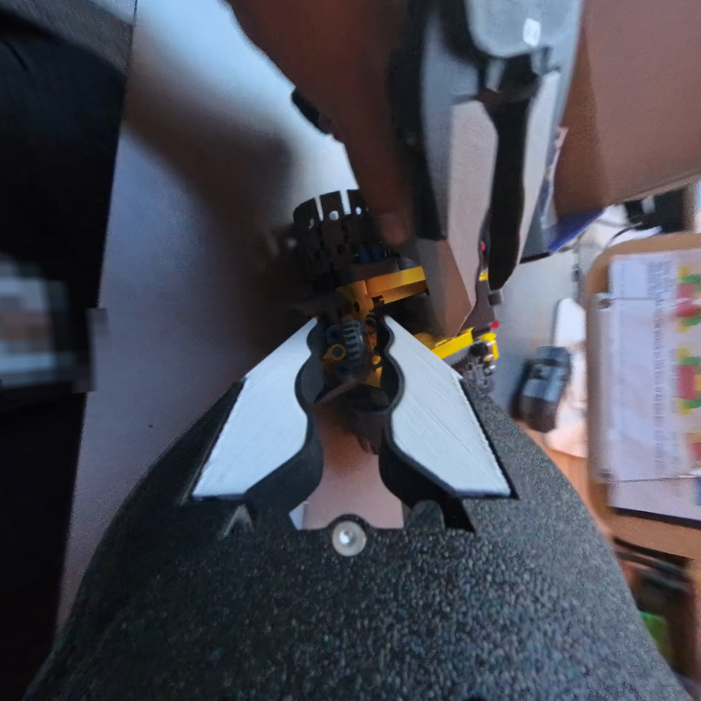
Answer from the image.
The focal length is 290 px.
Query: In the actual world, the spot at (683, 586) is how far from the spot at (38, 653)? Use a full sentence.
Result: The segment joining the spot at (683, 586) and the spot at (38, 653) has a length of 2065 millimeters.
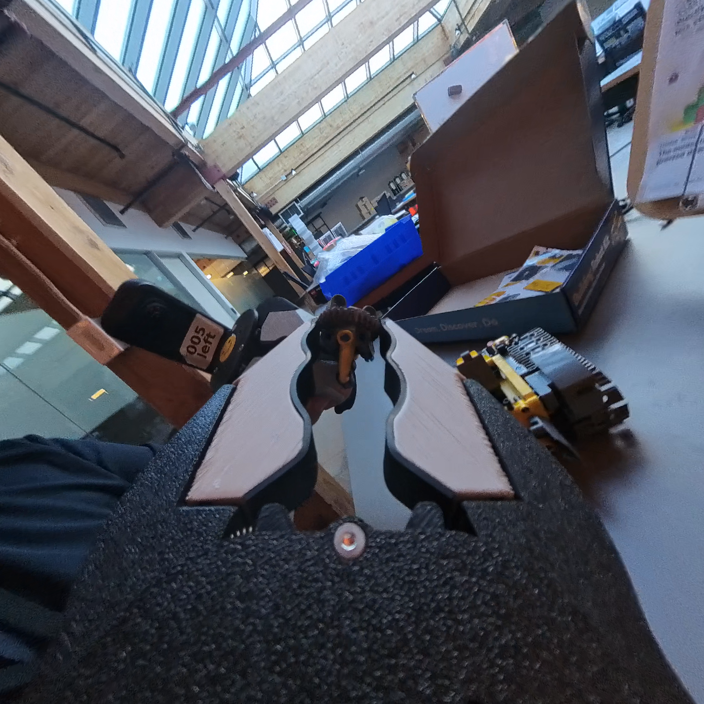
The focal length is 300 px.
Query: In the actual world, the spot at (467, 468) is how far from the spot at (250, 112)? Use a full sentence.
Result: The segment joining the spot at (467, 468) and the spot at (250, 112) has a length of 5853 millimeters.
